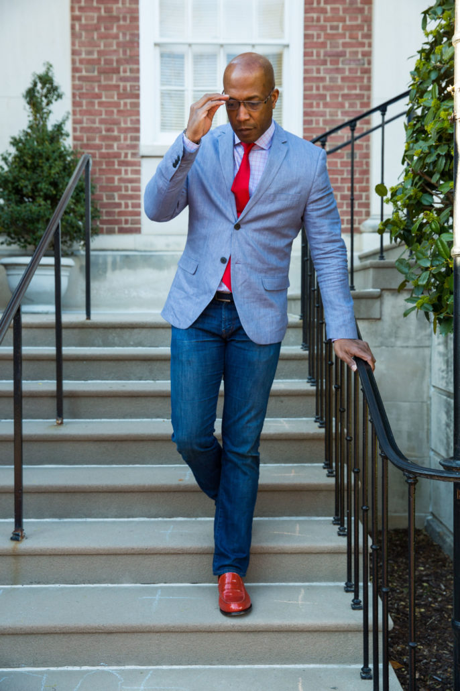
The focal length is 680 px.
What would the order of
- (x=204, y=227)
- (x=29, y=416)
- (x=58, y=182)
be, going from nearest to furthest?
(x=204, y=227)
(x=29, y=416)
(x=58, y=182)

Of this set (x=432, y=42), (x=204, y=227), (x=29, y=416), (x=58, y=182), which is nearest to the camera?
(x=204, y=227)

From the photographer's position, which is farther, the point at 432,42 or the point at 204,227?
the point at 432,42

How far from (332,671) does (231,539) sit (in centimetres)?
54

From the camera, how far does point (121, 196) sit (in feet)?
20.0

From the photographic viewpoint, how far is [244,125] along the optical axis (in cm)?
208

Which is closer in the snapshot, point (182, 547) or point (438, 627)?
point (182, 547)

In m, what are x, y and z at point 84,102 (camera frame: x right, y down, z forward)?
(-1.29, -2.15, 5.97)

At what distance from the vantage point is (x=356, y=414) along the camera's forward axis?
244 centimetres

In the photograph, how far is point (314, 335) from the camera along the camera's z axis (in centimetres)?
354

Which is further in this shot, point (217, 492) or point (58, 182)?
point (58, 182)

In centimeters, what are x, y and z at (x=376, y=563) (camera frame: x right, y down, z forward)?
(46, 68, 210)

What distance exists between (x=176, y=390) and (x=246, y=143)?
0.85m

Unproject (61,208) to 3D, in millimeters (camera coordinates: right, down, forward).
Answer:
(-847, -688, 3391)

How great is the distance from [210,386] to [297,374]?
1.54 m

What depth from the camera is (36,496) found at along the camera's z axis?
2.93 m

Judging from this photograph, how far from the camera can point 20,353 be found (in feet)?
8.84

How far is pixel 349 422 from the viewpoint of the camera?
2574 millimetres

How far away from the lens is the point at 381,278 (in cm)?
413

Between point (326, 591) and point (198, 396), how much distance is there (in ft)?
3.07

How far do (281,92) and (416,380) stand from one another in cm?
333

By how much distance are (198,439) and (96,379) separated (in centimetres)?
160

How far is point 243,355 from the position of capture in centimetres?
227
